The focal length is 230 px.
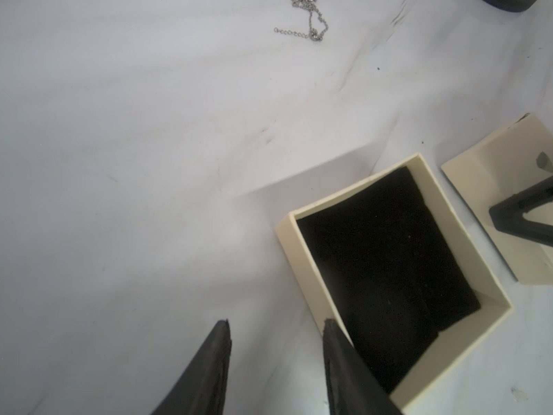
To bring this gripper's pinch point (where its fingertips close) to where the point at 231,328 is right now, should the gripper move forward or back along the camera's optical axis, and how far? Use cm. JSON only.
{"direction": "forward", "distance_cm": 1.8}

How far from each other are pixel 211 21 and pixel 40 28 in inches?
4.15

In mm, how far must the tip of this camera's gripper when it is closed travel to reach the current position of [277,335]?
24

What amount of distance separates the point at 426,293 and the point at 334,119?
118 millimetres

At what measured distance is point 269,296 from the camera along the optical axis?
0.122 meters

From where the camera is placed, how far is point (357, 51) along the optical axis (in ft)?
0.625

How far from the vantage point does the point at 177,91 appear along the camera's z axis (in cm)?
14.8

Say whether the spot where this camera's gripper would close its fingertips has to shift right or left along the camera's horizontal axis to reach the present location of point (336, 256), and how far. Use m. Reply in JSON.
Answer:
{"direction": "right", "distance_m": 0.033}

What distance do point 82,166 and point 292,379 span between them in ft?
0.487

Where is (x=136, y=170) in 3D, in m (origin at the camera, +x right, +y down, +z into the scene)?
(-0.077, -0.019, 0.129)

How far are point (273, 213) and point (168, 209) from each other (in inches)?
2.25

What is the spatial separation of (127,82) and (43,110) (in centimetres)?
4.6

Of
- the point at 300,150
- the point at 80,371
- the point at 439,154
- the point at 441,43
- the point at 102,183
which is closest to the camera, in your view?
the point at 80,371

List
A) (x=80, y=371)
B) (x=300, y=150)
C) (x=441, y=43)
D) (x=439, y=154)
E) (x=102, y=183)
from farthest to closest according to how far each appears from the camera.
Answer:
(x=441, y=43) > (x=439, y=154) > (x=300, y=150) > (x=102, y=183) > (x=80, y=371)

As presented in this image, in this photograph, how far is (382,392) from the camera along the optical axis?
6.2 centimetres

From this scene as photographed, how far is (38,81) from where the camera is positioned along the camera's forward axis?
0.134m

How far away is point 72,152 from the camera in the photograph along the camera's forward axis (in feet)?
0.411

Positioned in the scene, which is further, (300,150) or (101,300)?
(300,150)

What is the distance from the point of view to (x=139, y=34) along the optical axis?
156mm

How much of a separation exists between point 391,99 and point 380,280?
0.132 metres

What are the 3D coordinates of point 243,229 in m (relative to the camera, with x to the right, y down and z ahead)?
(-0.018, 0.011, 0.129)

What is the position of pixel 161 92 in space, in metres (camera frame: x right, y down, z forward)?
(-0.072, -0.068, 0.146)

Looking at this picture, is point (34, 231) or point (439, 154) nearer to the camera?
point (34, 231)

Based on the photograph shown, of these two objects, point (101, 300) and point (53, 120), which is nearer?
point (101, 300)

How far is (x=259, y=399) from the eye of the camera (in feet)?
0.356

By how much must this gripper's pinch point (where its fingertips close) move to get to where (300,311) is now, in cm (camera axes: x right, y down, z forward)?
(1.2, 0.2, 2.6)

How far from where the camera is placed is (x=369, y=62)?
189 millimetres
